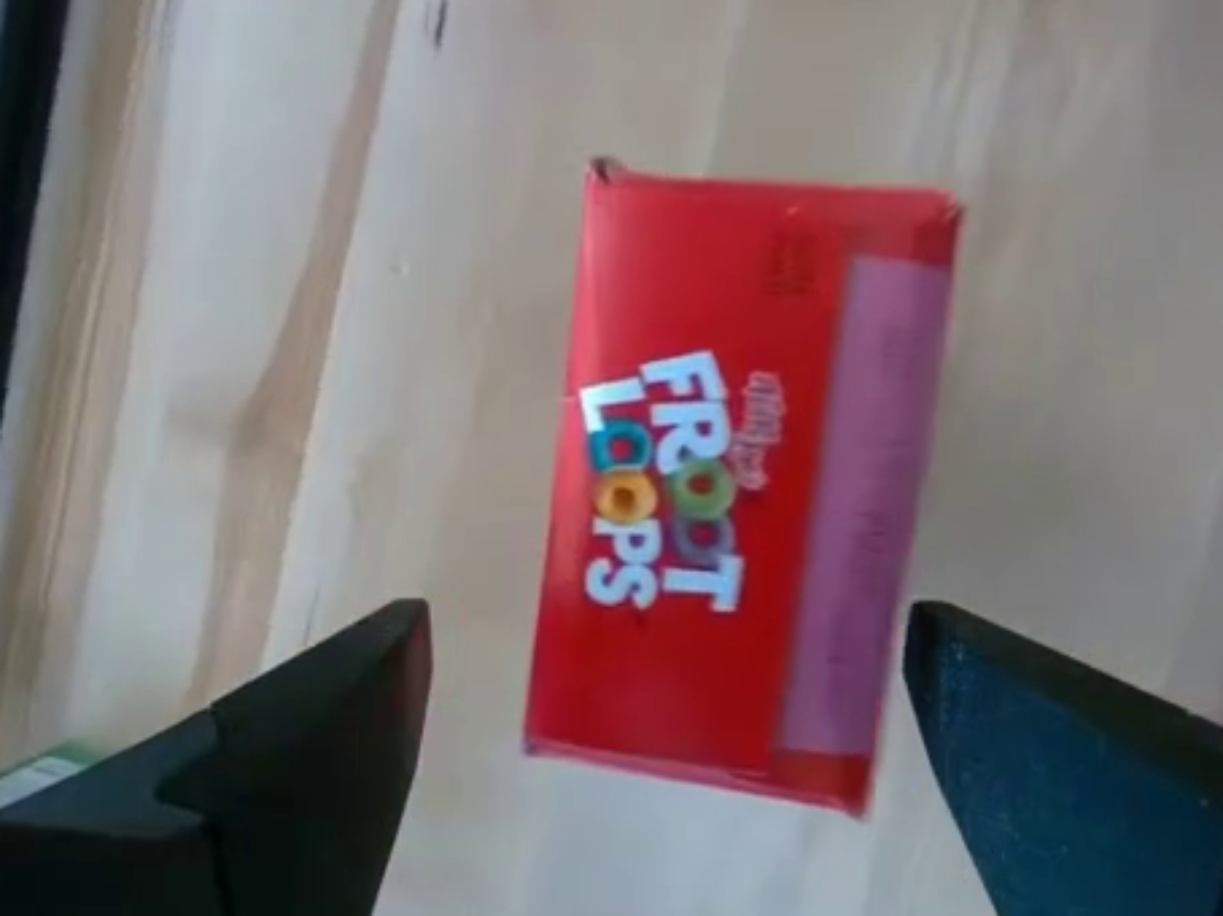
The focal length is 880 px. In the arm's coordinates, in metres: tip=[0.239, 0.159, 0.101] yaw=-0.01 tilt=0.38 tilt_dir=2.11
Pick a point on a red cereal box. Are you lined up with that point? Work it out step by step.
Red cereal box: pixel (736, 486)
Spot straight below the gripper: (682, 644)
Gap right in the picture: about 0.008 m
Gap up in the picture: about 0.020 m
Picture right, in the arm's axes = (cos(yaw), sin(yaw)) = (cos(-0.01), sin(-0.01)) = (1.000, -0.010)
Picture up, in the arm's axes = (-sin(yaw), cos(yaw)) = (0.010, 1.000)
Move = gap right * picture right + gap up * picture up = 0.008 * (1.000, -0.010) + 0.020 * (0.010, 1.000) = (0.008, 0.020) m
New position = tip + move = (0.239, 0.159) + (0.008, 0.020) = (0.247, 0.179) m
Length of the move = sqrt(0.008^2 + 0.020^2) = 0.022 m
Lined up (within 0.02 m)? 0.022 >= 0.02, so no
